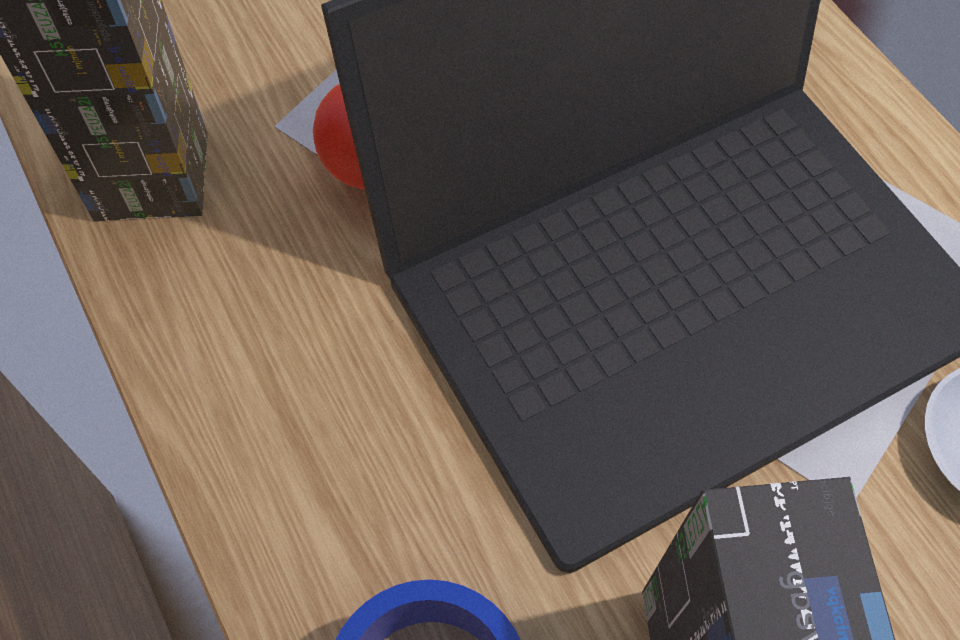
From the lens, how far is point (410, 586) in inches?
20.09

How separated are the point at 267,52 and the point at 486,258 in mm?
232

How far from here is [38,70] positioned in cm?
54.3

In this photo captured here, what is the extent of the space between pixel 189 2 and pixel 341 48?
0.30 meters

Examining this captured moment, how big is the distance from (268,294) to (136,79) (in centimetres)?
15.1

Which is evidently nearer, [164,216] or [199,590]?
[164,216]

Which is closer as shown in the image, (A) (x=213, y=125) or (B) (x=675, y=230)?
(B) (x=675, y=230)

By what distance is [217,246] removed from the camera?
2.157 feet

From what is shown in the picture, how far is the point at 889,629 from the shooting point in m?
0.39

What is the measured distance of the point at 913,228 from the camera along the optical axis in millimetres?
655

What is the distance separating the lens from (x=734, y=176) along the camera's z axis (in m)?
0.67

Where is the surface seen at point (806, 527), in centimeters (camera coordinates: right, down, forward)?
(12.6, 8.0, 40.7)

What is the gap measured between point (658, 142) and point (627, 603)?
0.948 feet

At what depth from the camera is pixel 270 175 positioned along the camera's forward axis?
0.68 metres

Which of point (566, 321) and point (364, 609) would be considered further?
point (566, 321)

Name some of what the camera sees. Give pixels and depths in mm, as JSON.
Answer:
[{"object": "laptop", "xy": [633, 243], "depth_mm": 646}]

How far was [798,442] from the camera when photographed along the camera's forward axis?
588mm

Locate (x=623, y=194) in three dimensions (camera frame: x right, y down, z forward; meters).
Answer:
(0.090, -0.079, 0.664)
